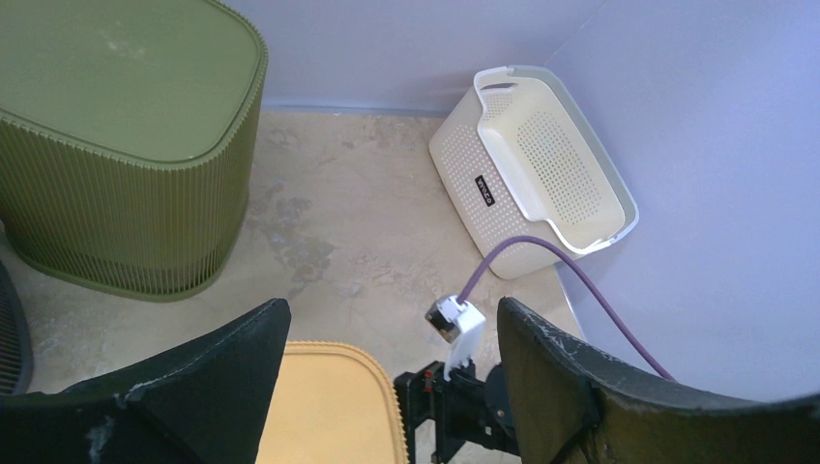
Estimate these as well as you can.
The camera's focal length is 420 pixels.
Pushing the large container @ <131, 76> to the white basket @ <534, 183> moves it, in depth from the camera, farther
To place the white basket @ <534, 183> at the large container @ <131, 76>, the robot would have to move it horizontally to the left in the image.
